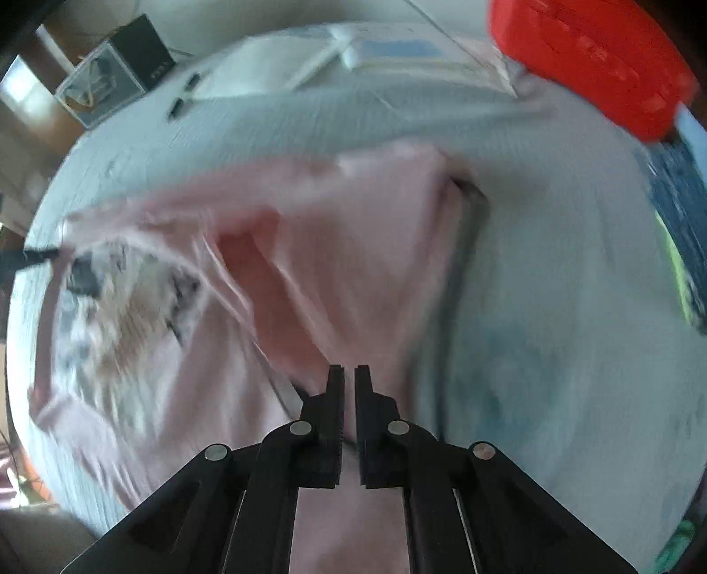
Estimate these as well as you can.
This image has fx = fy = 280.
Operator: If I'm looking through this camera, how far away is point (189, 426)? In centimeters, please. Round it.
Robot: 14 cm
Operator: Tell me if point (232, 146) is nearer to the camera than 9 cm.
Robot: no
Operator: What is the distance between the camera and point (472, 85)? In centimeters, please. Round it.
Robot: 21 cm
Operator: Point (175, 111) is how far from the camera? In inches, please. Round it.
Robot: 10 in
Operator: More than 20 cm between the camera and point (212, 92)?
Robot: yes
